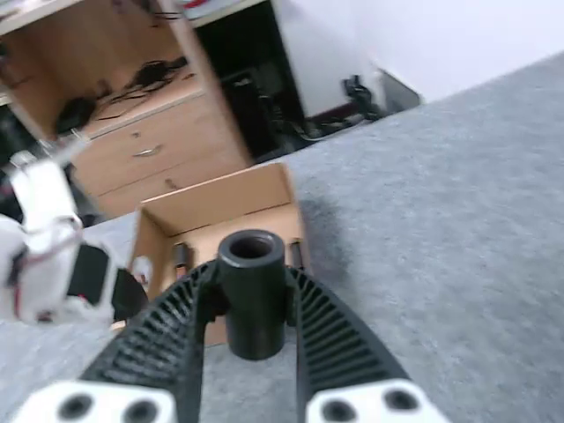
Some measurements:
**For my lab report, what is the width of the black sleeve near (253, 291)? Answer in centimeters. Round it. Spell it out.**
two centimetres

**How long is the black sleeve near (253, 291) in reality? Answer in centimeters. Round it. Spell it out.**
four centimetres

